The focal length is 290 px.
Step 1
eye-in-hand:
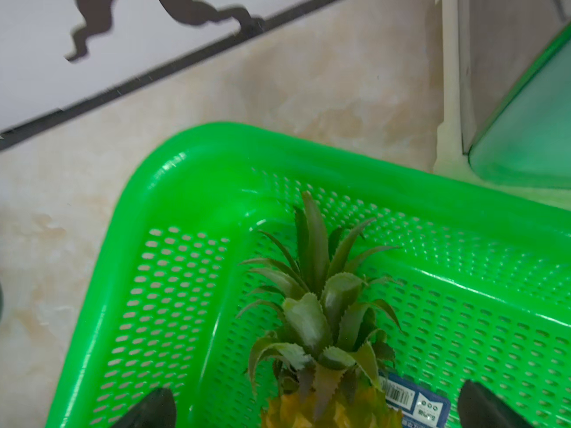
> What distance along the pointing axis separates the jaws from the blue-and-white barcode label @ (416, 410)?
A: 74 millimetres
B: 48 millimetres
A
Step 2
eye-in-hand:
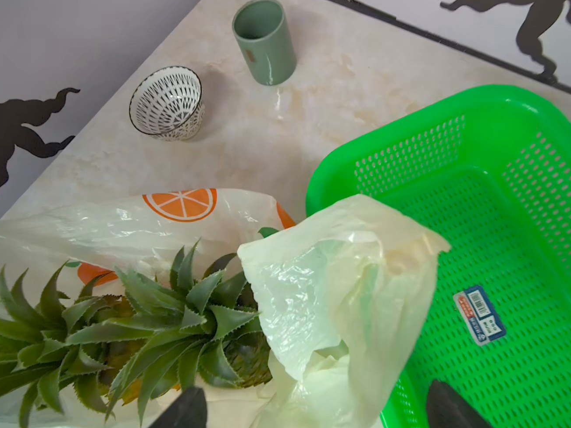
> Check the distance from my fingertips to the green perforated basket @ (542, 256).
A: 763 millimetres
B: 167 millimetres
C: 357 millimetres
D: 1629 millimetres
C
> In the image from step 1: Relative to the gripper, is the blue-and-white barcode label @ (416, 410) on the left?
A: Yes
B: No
B
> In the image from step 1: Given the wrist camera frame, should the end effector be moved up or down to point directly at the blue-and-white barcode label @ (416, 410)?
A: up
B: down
B
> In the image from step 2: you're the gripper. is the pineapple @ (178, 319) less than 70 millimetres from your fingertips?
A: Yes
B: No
B
